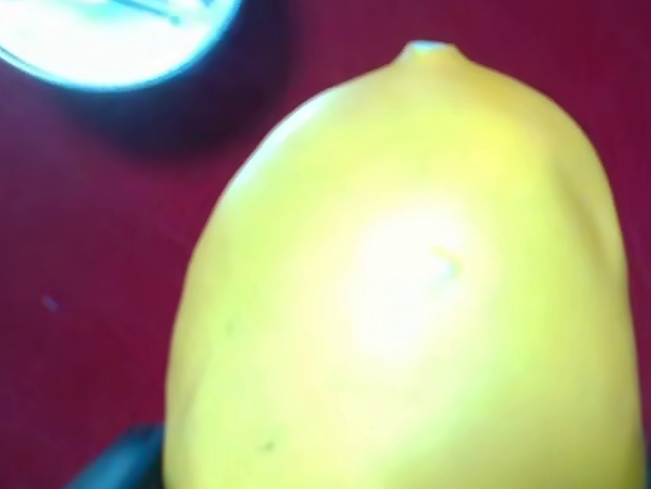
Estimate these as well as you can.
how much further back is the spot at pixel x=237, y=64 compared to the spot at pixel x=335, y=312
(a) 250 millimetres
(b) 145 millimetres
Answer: b
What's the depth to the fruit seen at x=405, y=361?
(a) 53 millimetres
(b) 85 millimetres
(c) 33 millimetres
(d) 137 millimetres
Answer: b
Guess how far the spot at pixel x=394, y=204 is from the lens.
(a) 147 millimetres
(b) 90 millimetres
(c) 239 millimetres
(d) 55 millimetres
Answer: b
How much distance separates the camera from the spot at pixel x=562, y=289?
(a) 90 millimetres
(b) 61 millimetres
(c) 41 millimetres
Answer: a
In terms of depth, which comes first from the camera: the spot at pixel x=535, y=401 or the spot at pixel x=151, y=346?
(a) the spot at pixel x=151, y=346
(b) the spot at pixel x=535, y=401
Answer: b
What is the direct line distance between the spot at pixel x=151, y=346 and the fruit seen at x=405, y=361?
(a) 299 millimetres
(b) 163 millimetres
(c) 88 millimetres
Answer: b
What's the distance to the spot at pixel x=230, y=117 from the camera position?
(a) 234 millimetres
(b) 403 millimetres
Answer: a
